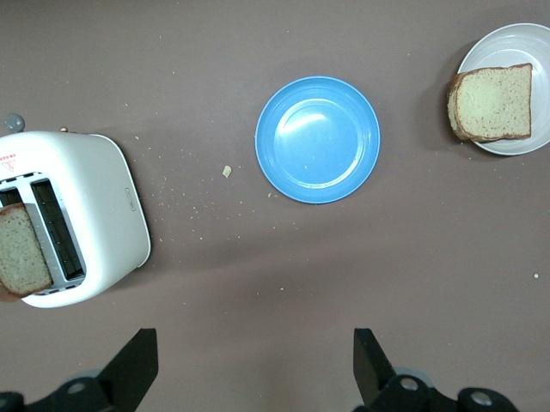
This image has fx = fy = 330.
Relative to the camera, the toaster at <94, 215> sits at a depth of 42 centimeters.
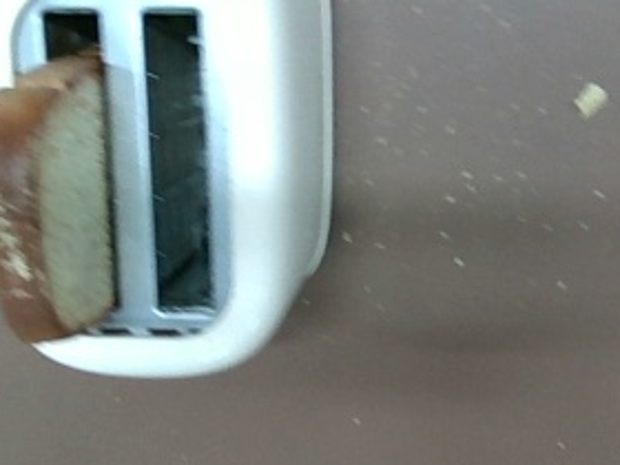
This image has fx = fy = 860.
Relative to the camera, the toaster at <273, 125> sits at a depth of 36 centimeters.
